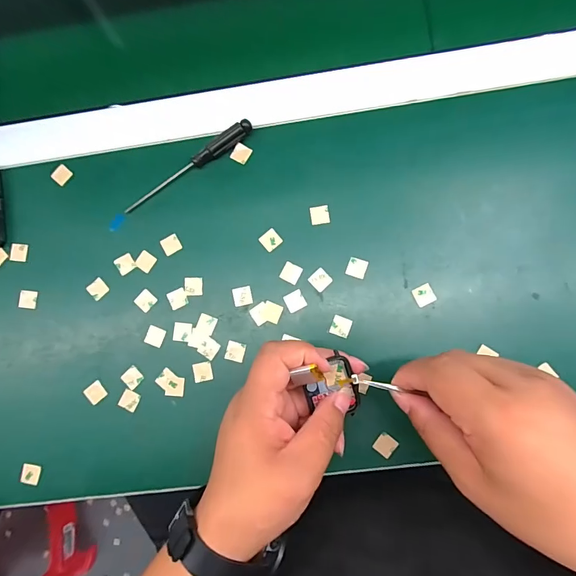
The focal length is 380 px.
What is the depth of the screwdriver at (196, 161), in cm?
33.1
